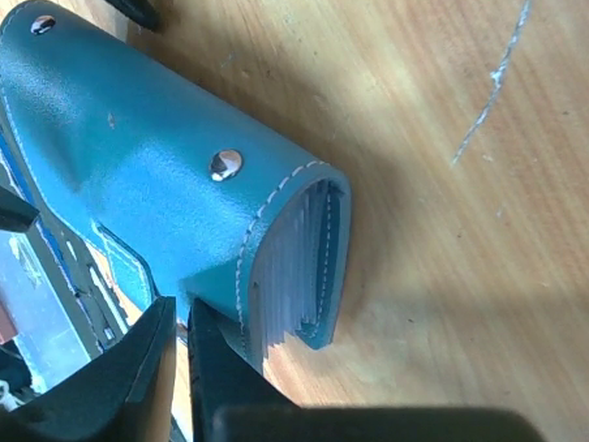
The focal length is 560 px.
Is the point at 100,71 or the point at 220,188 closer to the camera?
the point at 220,188

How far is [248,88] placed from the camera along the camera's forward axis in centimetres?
13.3

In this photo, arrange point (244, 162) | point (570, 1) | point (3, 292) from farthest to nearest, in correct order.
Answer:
point (3, 292) → point (244, 162) → point (570, 1)

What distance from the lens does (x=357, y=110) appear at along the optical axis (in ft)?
0.367

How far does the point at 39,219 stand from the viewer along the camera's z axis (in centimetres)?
32.8

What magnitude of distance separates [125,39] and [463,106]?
0.111 metres

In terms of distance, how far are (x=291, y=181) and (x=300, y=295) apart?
0.036 metres

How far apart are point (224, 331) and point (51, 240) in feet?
0.798

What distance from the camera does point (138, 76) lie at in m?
0.126

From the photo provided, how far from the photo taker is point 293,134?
128 millimetres

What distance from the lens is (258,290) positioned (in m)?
0.114

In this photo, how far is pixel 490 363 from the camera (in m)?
0.114

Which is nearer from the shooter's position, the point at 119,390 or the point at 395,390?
the point at 119,390

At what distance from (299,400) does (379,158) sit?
0.098 m

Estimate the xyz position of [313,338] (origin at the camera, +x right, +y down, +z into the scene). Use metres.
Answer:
(0.004, 0.030, 0.143)

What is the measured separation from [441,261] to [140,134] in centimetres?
6.7

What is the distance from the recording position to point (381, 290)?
0.422ft

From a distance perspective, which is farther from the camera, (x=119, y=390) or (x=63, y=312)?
(x=63, y=312)

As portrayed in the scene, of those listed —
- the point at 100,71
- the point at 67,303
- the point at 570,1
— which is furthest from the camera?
the point at 67,303

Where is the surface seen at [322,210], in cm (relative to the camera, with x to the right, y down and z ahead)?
(0.5, -0.2, 11.8)

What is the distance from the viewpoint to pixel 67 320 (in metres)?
0.383

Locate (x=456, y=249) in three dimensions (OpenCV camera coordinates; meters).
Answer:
(0.029, 0.005, 0.109)

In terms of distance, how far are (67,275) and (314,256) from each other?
0.253 metres
